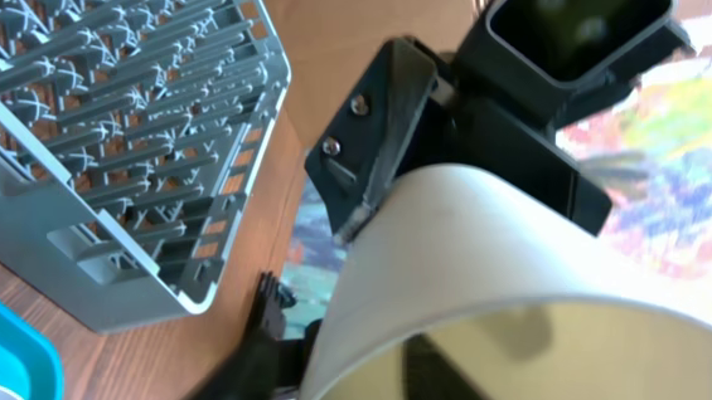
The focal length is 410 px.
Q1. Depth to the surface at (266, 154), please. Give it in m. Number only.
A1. 0.766

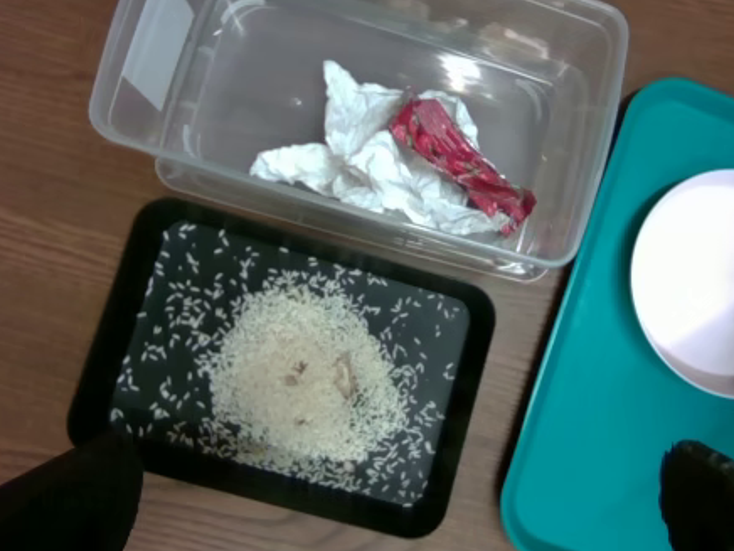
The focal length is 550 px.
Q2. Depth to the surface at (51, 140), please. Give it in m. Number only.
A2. 0.442

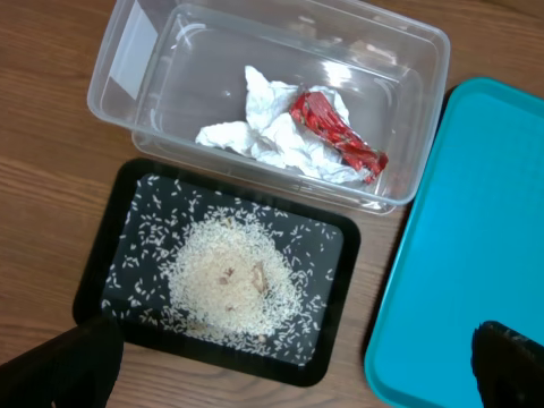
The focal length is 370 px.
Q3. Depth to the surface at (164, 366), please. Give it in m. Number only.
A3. 0.419

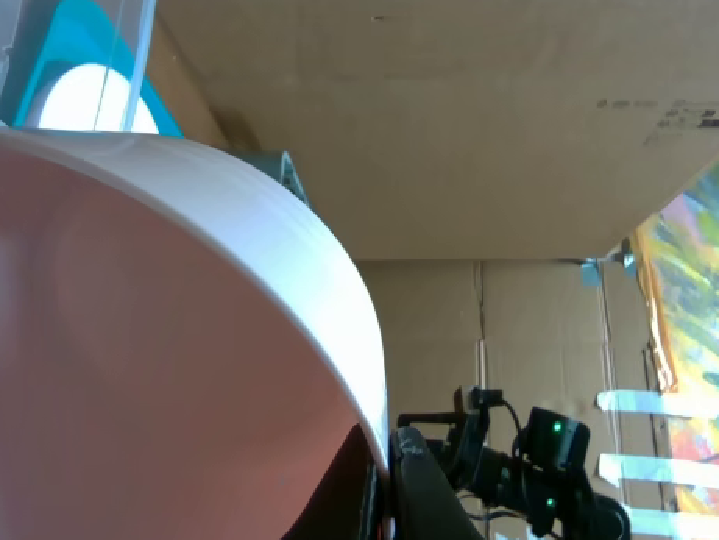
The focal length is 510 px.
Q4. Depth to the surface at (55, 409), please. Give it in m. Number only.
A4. 0.144

